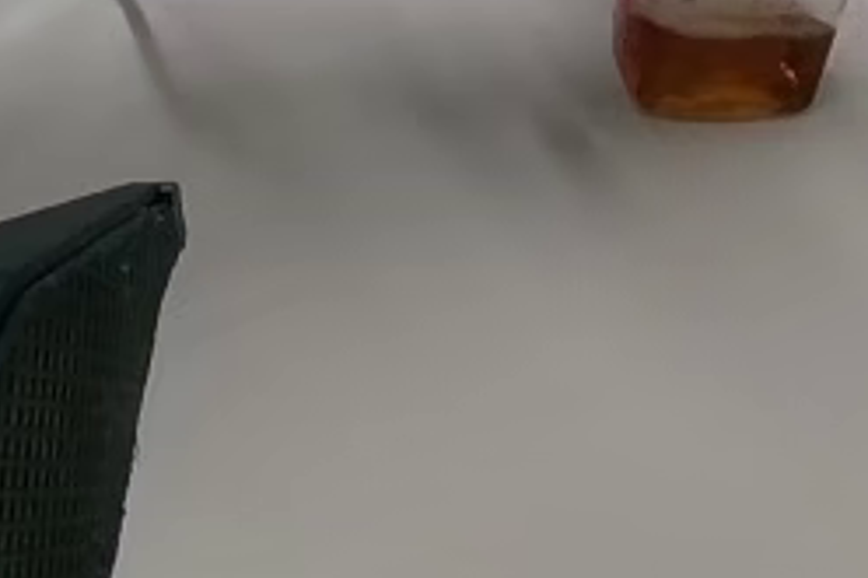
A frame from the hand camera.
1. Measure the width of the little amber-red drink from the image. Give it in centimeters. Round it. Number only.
3
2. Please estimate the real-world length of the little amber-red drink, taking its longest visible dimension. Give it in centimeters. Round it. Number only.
6
